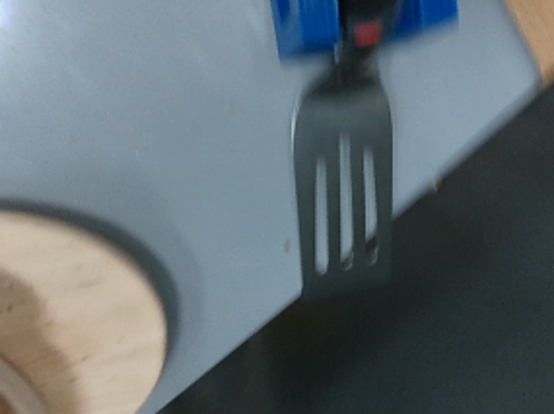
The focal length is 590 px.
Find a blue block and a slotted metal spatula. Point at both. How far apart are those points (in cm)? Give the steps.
Blue block: at (306, 4), depth ≈ 17.2 cm
Slotted metal spatula: at (343, 125), depth ≈ 23.7 cm
Offset in the image plane ≈ 2.9 cm
Depth offset = 23.7 - 17.2 = 6.5 cm
Distance = sqrt(offset in the image plane^2 + depth offset^2) = sqrt(2.9^2 + 6.5^2) = 7.1 cm
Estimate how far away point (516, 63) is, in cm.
25.0
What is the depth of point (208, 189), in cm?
23.3
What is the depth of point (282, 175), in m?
0.239
